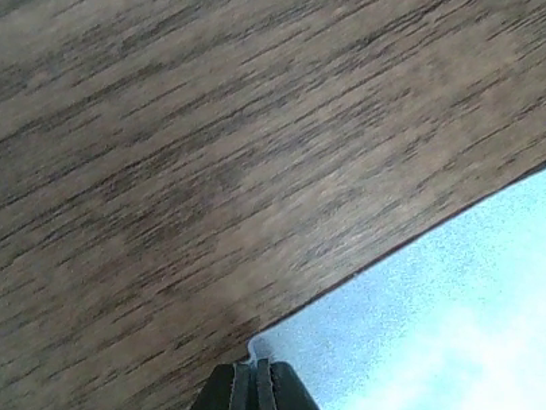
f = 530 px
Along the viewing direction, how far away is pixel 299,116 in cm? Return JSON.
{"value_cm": 9.1}

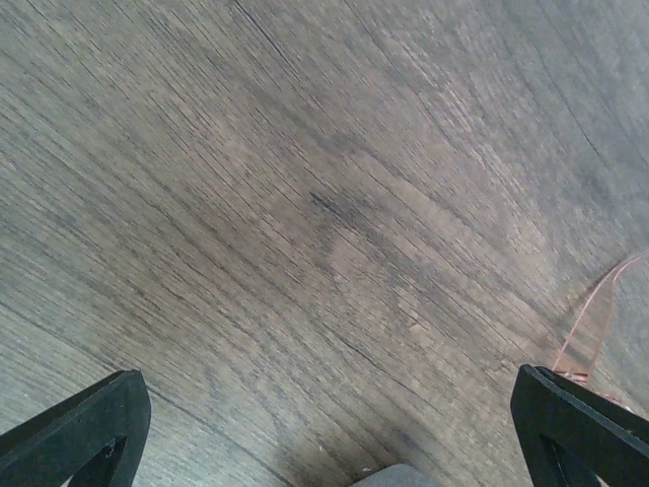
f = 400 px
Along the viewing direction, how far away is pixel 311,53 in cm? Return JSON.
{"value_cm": 17.4}

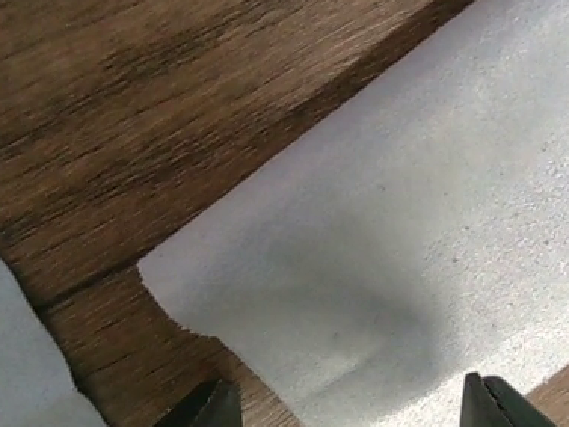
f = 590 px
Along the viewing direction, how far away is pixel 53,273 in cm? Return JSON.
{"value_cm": 8.6}

